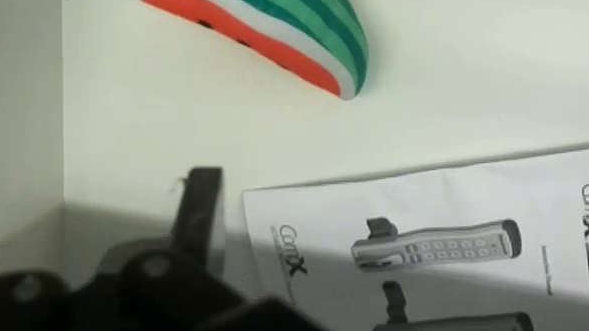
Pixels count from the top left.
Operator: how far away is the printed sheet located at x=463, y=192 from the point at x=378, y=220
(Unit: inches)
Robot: 2.0 inches
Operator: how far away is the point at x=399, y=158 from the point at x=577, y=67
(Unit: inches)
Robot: 4.2 inches
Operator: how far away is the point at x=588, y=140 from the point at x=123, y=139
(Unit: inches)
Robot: 10.4 inches
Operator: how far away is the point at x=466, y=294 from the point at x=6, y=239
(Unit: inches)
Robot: 10.4 inches
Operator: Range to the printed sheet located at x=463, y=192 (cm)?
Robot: 41.6 centimeters
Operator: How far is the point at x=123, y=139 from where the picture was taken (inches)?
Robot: 17.6 inches
